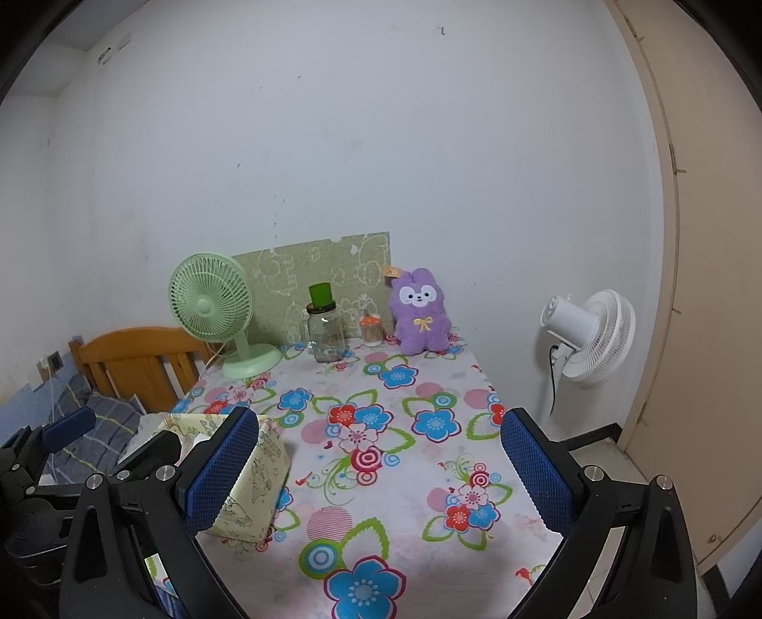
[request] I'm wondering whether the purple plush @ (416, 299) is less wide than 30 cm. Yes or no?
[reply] Yes
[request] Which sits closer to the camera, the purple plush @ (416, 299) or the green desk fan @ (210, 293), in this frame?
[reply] The green desk fan
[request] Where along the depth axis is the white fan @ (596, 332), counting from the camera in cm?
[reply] 61 cm
